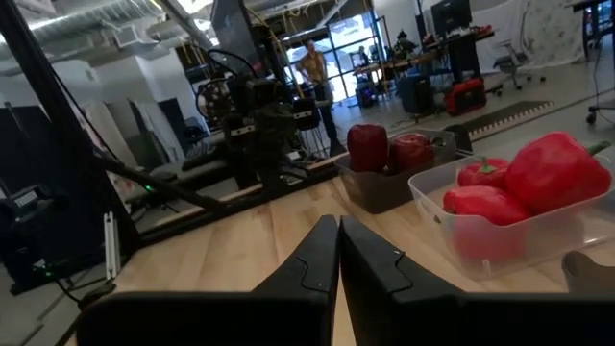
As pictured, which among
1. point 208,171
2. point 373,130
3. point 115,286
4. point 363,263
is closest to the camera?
point 363,263

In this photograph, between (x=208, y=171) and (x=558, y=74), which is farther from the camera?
(x=558, y=74)

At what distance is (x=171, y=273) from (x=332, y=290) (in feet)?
1.91

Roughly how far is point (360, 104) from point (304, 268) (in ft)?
19.11

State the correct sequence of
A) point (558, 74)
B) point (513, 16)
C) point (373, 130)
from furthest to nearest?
point (513, 16)
point (558, 74)
point (373, 130)

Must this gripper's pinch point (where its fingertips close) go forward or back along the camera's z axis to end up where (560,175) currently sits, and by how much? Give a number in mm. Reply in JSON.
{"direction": "forward", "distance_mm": 184}

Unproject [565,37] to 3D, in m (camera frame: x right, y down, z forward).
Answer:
(3.987, -2.151, 4.852)

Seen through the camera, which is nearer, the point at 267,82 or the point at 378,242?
the point at 378,242

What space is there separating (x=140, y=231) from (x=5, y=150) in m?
2.62

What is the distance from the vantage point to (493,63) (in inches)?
207.63

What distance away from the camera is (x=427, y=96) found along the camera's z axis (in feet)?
16.14

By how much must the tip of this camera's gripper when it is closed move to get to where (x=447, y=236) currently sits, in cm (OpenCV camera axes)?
(13.6, 4.8, 22.5)

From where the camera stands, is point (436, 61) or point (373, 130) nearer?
point (373, 130)

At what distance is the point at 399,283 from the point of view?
6.2cm

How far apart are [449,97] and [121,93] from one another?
5070mm

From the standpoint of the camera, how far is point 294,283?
0.06 meters

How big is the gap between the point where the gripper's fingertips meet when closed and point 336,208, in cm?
49.6

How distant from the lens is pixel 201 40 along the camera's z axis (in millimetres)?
4939

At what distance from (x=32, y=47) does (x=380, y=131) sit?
702 mm

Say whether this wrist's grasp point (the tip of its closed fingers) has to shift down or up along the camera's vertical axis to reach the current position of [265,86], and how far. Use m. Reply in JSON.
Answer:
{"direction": "up", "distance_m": 0.188}

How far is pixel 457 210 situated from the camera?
33.2cm

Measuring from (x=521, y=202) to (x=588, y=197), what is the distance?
0.183ft

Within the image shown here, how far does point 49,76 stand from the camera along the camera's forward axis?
63.2 centimetres

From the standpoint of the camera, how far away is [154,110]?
199.32 inches

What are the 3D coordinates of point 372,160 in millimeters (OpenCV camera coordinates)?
(105, -24, 536)

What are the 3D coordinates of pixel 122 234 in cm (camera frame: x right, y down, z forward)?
(-43.0, 13.6, 70.8)

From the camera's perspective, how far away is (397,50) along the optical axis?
5.26 meters
